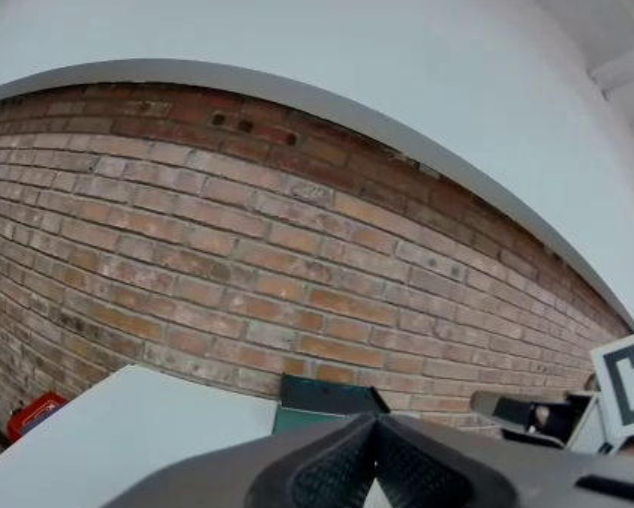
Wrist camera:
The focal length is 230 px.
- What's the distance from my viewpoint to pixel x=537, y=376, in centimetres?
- ~56.7 centimetres
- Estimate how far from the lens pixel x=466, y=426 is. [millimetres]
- ~525 millimetres
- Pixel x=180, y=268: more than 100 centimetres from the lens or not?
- no
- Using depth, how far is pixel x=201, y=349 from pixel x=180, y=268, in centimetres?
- ~19.3 centimetres
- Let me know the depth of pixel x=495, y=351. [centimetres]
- ~56.1 centimetres
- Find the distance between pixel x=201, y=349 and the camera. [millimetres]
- ~503 millimetres
